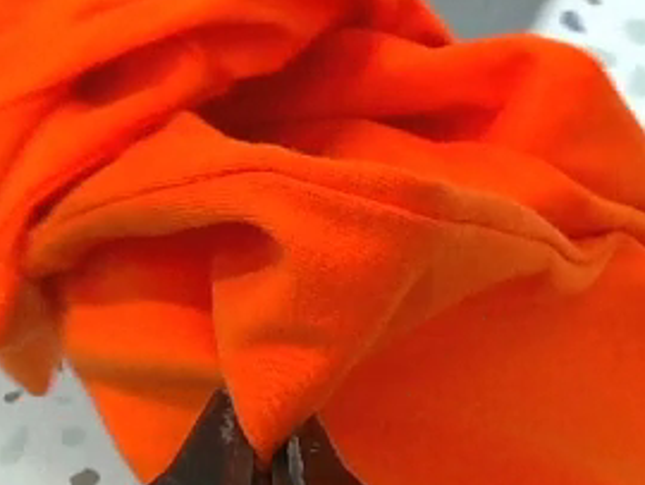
1. Could you tell me how far apart pixel [27, 445] and pixel [175, 37] really are?
0.373 metres
2. So how far away from us is pixel [175, 37] in this picture?
0.169 metres
3. How far into the scene is pixel [204, 194], counting from the camera?
0.134 metres
